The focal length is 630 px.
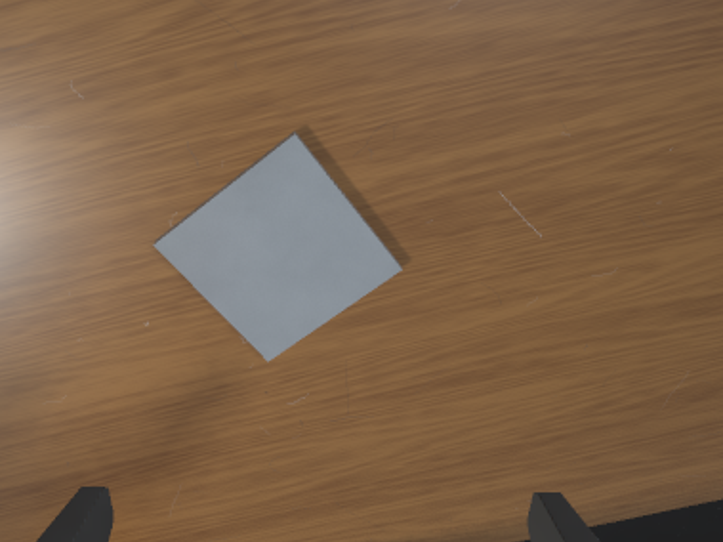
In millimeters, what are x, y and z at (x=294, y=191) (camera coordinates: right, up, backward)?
(-28, 33, -258)

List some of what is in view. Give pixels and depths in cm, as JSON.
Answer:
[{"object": "tile", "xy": [279, 249], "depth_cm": 26.9}]

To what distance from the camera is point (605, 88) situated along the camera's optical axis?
0.261 m

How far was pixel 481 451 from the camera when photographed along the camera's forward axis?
1.112 ft

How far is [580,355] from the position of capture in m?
0.319

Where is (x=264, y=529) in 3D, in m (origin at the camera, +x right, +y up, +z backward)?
(-0.054, -0.144, -0.347)

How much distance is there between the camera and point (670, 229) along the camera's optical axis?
29.3 cm

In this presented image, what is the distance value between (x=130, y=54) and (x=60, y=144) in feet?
0.153

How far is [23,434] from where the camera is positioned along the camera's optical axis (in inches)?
11.89

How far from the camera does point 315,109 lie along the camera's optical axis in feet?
0.822

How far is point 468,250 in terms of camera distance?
0.938 feet

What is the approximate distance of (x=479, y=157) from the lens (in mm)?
267
